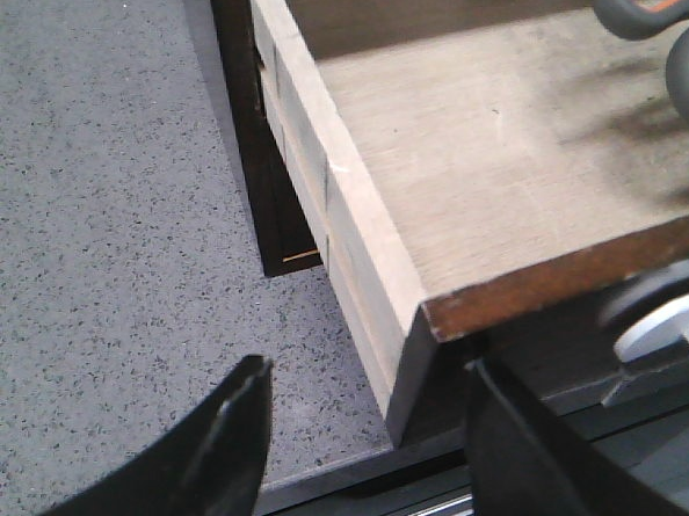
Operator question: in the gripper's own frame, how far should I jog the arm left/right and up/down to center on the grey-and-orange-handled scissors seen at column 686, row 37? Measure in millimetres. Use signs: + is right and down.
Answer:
(105, -66)
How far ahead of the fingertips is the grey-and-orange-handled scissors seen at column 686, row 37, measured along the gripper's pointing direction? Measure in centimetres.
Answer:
10.1
